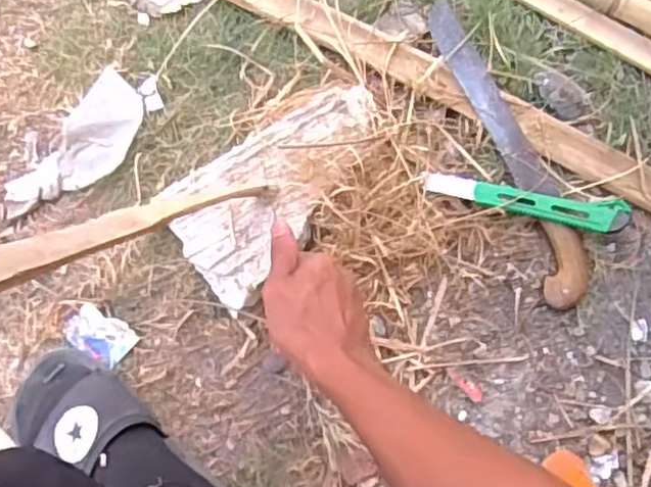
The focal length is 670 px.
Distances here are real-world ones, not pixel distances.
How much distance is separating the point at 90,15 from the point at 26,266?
0.615m

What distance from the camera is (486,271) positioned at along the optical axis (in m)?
0.637

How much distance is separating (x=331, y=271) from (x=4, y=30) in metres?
0.483

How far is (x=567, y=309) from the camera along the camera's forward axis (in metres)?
0.614

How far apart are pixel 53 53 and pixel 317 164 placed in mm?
324

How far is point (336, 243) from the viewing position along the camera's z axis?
2.033 ft

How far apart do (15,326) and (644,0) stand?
70.2 centimetres

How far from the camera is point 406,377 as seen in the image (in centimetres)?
62.8

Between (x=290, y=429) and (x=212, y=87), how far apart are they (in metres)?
0.345

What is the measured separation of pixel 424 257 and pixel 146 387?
0.942ft

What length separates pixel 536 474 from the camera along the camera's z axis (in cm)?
30.2

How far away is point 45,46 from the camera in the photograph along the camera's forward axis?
0.713 m

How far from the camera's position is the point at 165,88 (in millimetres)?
690

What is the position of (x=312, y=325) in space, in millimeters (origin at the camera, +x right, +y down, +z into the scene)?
(-9, 56, 469)

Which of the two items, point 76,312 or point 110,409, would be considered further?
point 76,312

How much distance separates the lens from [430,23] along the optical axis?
667 mm

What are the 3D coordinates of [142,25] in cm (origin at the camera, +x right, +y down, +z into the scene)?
(-19.4, -23.3, 71.2)

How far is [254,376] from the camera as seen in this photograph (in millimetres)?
643

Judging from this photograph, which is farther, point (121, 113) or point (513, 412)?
point (121, 113)

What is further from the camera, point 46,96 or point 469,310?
point 46,96

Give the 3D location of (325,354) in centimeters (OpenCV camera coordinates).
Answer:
(0.1, 7.2, 44.5)
